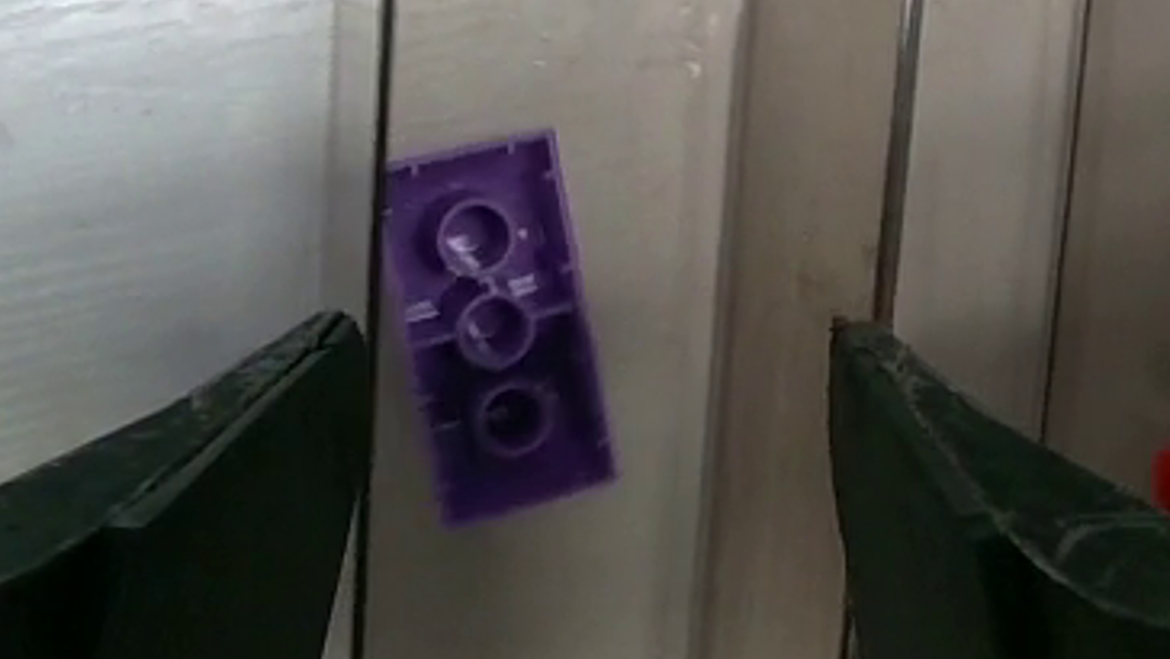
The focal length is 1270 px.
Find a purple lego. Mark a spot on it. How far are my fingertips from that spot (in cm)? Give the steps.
Where the fingertips would meet: pixel (592, 347), depth ≈ 14.9 cm
Purple lego: pixel (480, 242), depth ≈ 20.9 cm
Ahead = object depth − fingertip depth = 20.9 − 14.9 = 6.0 cm
Right of the fingertips ≈ -2.1 cm
Down from the fingertips ≈ -1.0 cm
Total distance = √(ahead² + right² + down²) = √(6.0² + (-2.1)² + (-1.0)²) = 6.4 cm
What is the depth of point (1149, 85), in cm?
27.8
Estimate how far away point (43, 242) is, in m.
0.209
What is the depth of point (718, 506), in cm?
25.5
